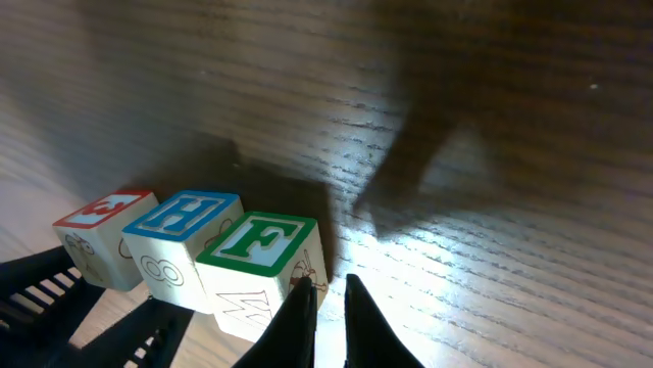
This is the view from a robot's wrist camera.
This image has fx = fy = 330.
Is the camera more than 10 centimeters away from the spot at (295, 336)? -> No.
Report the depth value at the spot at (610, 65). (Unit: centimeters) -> Close to 6.4 centimeters.
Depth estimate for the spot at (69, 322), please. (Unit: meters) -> That's 0.153 meters.
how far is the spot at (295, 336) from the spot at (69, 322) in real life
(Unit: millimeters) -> About 146 millimeters, straight-line.
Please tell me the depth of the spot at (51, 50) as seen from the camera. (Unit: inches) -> The depth is 5.0 inches.
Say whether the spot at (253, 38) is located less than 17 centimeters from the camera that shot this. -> Yes.
